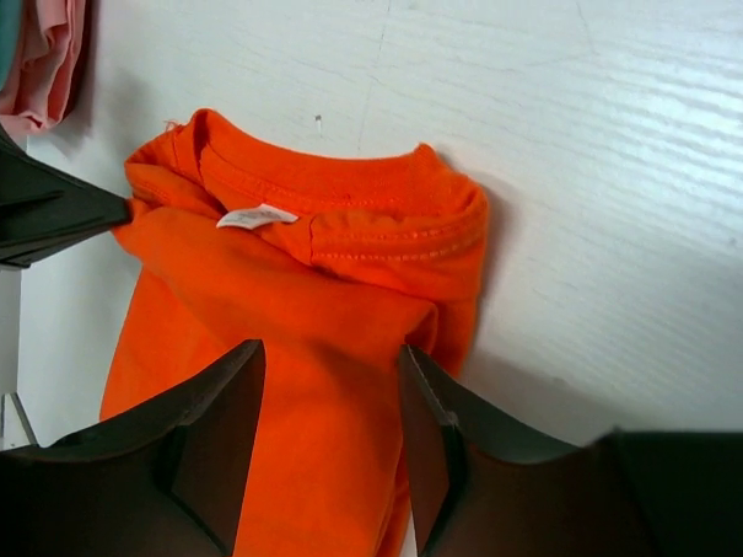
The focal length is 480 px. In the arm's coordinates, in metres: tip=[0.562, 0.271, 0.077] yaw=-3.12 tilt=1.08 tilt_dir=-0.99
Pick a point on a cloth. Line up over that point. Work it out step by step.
Cloth: at (372, 273)
Going straight down, the gripper lands at: (381, 348)
Error right in the image ≈ -0.010 m
Error up in the image ≈ 0.026 m
Image right, in the arm's axes = (cos(yaw), sin(yaw)) = (cos(-3.12), sin(-3.12)) = (-1.000, -0.022)
Image up, in the arm's axes = (-sin(yaw), cos(yaw)) = (0.022, -1.000)
Move = error right × image right + error up × image up = -0.010 × (-1.000, -0.022) + 0.026 × (0.022, -1.000) = (0.011, -0.026) m
Target = tip + move = (0.562, 0.271) + (0.011, -0.026) = (0.573, 0.245) m
Length of the move = √(0.011² + (-0.026)²) = 0.028 m
Lined up before the move (within 0.02 m)? 0.028 ≥ 0.02, so no
